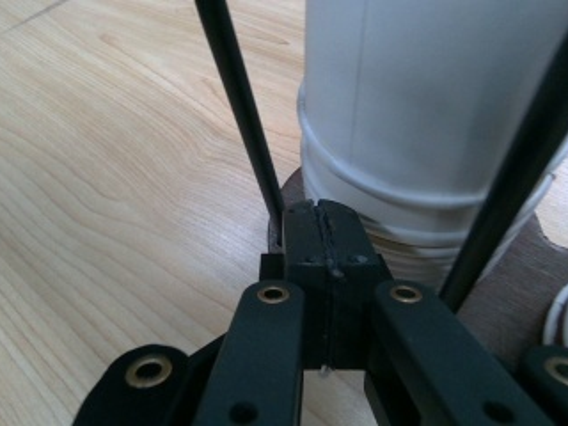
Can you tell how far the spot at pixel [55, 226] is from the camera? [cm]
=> 19.8 centimetres
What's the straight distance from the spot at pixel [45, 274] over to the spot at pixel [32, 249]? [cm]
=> 1.9 centimetres
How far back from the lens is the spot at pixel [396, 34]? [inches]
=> 2.7 inches
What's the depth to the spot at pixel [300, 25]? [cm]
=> 27.3 centimetres
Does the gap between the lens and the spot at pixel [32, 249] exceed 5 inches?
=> Yes
